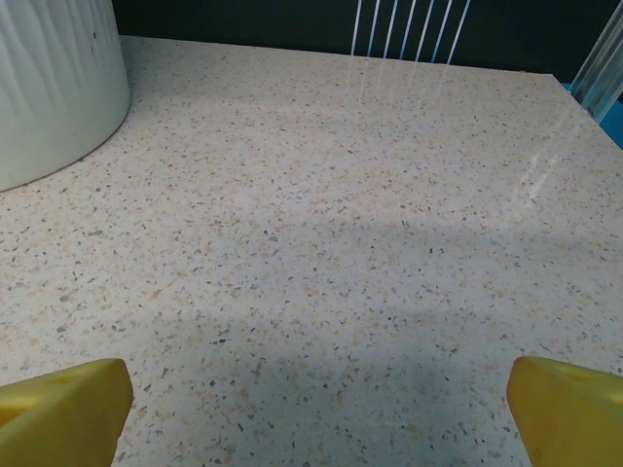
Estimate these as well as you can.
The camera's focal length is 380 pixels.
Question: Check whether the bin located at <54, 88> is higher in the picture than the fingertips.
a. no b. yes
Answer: b. yes

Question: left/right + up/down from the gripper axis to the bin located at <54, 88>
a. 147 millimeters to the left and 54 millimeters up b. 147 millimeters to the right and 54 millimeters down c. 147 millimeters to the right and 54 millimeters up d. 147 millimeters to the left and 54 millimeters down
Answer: a. 147 millimeters to the left and 54 millimeters up

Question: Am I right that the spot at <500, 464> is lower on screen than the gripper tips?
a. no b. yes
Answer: b. yes

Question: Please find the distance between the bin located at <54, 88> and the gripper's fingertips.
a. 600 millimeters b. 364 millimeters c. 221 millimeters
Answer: c. 221 millimeters

